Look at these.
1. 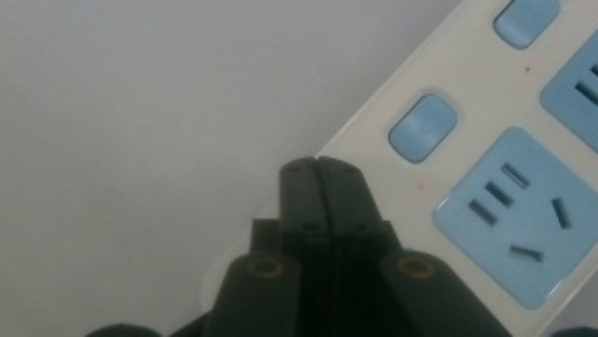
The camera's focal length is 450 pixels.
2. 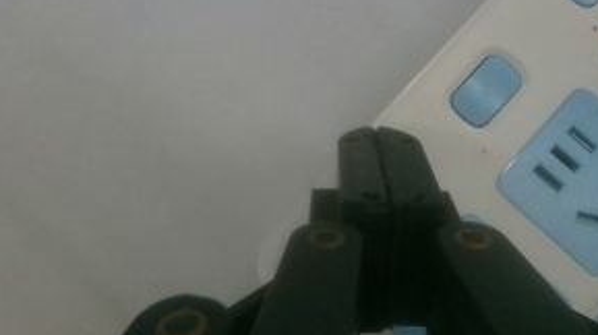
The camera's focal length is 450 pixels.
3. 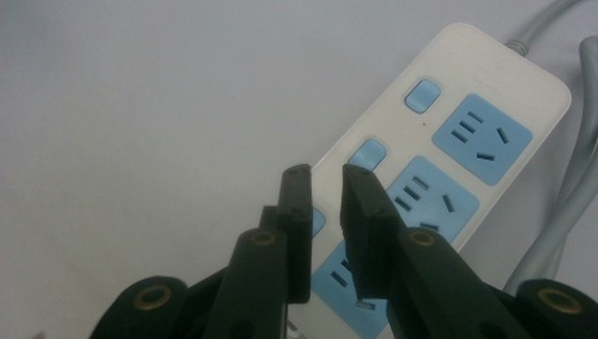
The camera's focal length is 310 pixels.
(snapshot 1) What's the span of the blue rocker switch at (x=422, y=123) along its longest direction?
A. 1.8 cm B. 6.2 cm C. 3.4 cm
A
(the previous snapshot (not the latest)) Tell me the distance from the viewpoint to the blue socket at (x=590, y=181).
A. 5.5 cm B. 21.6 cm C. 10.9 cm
C
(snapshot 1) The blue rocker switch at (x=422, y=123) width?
1.1 cm.
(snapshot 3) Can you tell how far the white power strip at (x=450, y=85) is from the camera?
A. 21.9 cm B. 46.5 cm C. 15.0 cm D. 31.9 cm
C
